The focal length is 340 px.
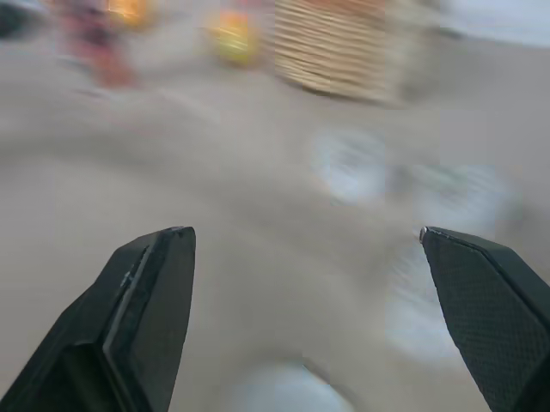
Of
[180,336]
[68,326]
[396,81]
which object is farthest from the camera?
[396,81]

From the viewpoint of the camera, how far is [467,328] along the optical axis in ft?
0.259

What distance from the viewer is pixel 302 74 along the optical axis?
0.394 meters

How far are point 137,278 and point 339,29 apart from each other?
35.5cm

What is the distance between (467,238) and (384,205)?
0.175m

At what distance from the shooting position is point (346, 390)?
168 mm

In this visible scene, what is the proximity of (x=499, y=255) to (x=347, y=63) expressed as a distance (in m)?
0.329

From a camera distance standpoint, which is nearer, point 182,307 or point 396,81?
point 182,307

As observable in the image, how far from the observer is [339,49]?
0.356m

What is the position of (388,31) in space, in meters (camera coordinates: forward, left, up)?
(0.322, -0.108, 0.168)

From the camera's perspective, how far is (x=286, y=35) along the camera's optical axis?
1.254ft

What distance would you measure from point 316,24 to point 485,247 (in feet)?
1.140

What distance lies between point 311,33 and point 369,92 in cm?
9.1

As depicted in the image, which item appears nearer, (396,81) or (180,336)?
(180,336)

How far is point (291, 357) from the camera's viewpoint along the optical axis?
0.179m

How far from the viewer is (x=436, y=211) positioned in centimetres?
24.8

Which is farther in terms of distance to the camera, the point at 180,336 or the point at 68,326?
the point at 180,336

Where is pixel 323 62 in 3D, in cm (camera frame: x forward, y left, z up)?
(37.3, -5.2, 16.0)

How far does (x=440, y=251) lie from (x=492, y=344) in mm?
29

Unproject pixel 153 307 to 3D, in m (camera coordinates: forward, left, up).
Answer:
(0.065, 0.024, -0.020)

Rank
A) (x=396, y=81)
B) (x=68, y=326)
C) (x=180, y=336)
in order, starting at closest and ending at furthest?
(x=68, y=326) < (x=180, y=336) < (x=396, y=81)

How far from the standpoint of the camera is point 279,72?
0.442 metres

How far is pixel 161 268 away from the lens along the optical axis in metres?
0.070
